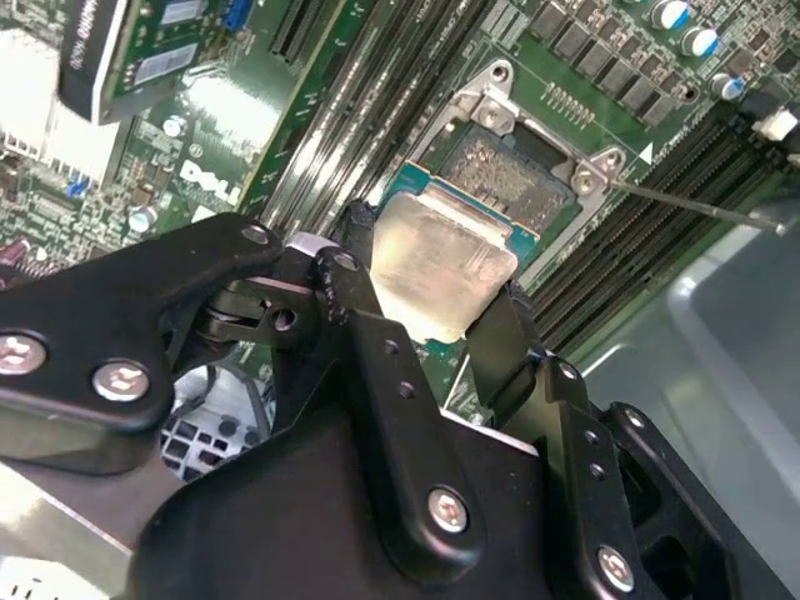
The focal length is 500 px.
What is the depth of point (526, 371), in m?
0.122
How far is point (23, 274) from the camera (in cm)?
22.7
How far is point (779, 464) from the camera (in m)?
0.150
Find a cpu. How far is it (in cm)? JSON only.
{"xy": [434, 250], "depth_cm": 14.0}
